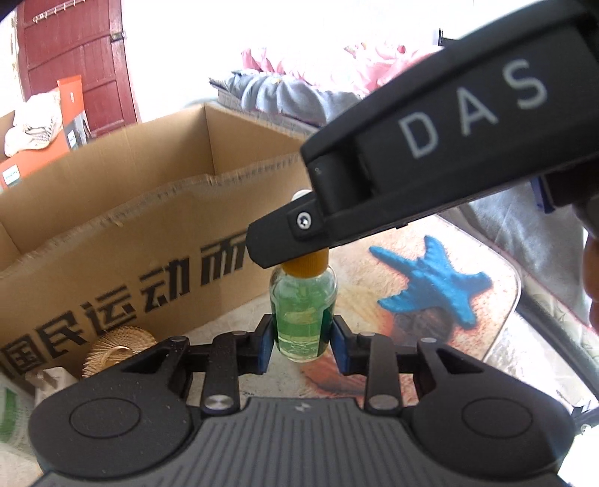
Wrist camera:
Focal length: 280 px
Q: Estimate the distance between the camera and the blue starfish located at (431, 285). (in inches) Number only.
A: 9
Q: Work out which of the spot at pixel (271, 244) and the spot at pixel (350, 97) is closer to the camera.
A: spot at pixel (271, 244)
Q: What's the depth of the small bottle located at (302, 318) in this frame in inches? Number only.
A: 5
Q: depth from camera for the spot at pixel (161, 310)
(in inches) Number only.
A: 6
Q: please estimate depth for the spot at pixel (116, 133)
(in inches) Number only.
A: 10
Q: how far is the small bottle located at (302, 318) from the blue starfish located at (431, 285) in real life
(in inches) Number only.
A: 6
